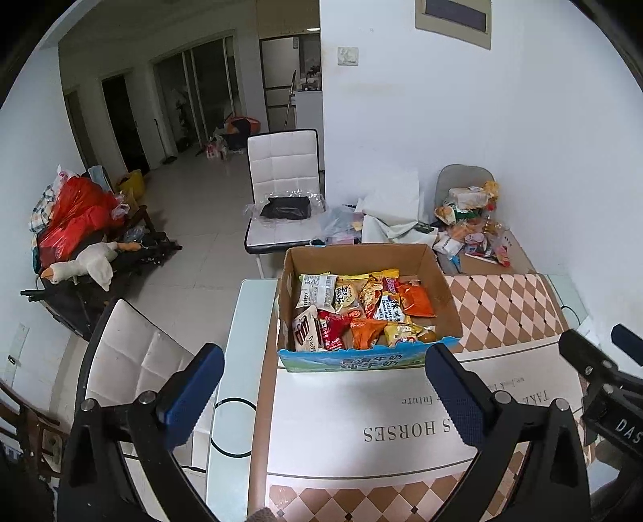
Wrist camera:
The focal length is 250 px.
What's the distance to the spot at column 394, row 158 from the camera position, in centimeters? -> 108.0 cm
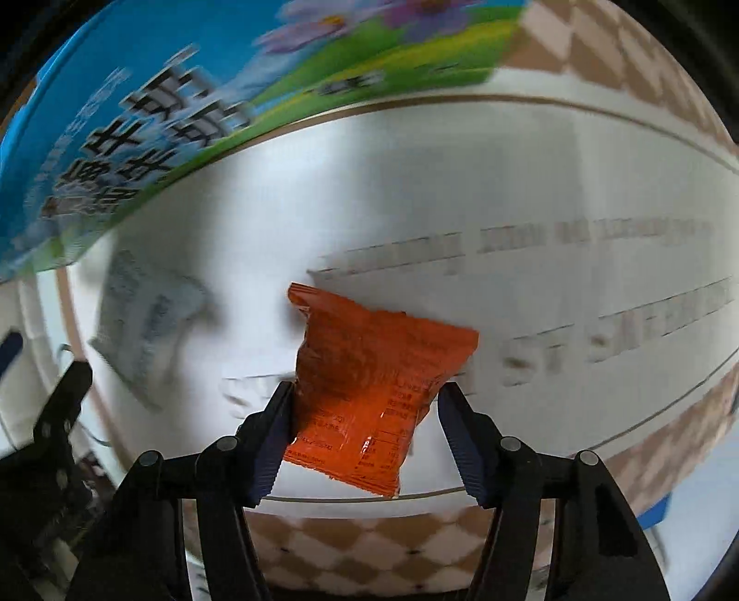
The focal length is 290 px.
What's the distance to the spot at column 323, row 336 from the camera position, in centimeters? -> 10.8 cm
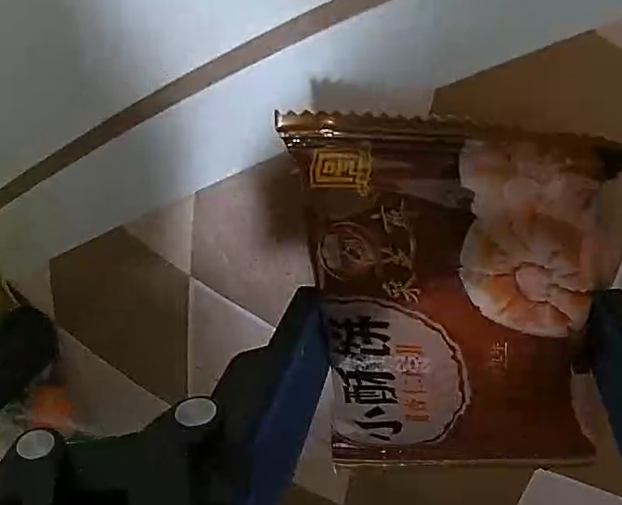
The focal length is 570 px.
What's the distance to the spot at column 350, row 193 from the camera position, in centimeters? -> 11.3 cm
